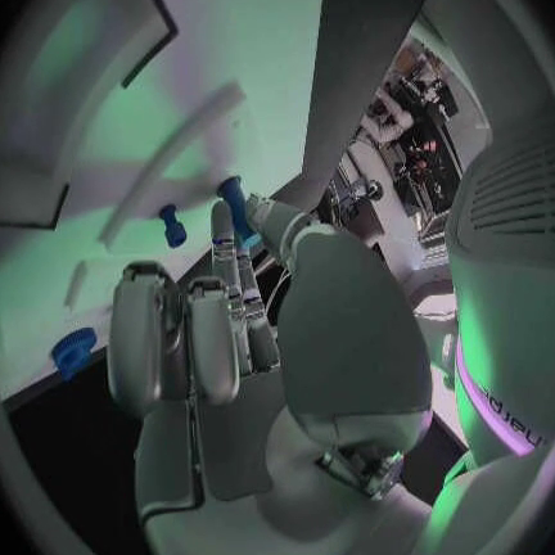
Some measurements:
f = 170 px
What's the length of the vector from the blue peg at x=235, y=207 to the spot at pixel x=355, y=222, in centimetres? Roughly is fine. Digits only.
154

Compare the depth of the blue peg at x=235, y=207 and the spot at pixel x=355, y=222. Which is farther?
spot at pixel x=355, y=222

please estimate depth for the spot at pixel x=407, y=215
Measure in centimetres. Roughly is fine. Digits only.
267

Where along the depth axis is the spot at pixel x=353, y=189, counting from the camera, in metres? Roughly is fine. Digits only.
1.34

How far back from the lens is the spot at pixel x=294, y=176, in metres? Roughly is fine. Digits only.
0.23

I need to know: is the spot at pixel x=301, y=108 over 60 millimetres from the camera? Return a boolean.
true

